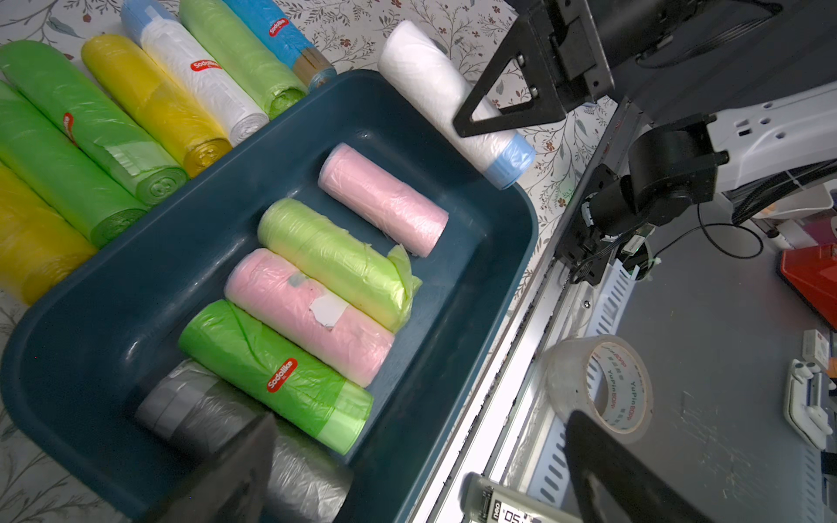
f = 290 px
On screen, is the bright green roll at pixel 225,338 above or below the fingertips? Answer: above
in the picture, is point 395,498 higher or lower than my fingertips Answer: lower
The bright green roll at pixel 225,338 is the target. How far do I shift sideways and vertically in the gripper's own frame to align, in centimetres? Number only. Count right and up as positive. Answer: -13.7, -5.3
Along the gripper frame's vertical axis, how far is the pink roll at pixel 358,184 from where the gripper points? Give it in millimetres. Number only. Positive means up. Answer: 21
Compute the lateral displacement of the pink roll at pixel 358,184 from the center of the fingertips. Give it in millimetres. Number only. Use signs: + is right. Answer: -57
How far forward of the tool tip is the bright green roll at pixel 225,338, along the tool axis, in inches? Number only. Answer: 4.0
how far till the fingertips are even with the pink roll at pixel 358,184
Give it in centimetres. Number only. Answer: 22.3
